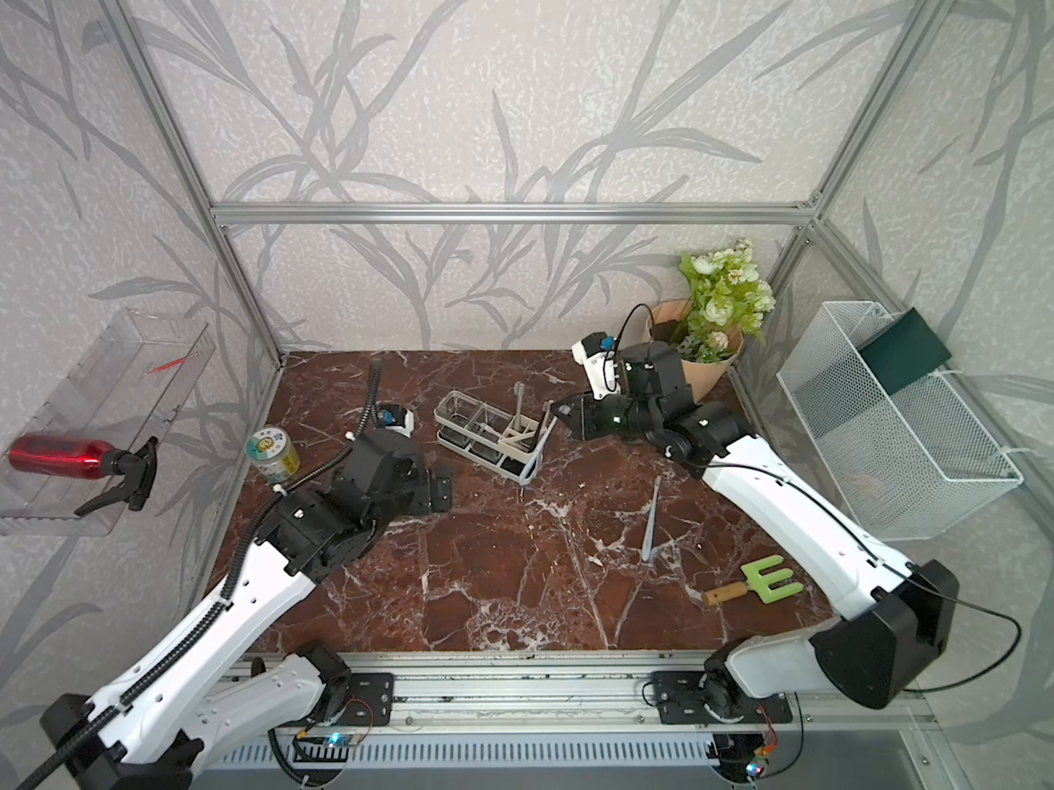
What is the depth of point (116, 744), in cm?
37.3
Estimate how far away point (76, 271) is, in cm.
67.5
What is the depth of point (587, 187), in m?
0.952
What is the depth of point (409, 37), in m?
0.762
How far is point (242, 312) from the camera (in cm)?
112.0
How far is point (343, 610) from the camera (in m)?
0.839
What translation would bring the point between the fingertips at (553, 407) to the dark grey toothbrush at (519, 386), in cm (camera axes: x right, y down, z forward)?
-4.4, -3.5, 15.2
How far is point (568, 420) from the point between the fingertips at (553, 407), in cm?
4.7
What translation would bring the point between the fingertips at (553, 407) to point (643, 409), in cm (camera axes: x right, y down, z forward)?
9.4, -0.1, -14.8
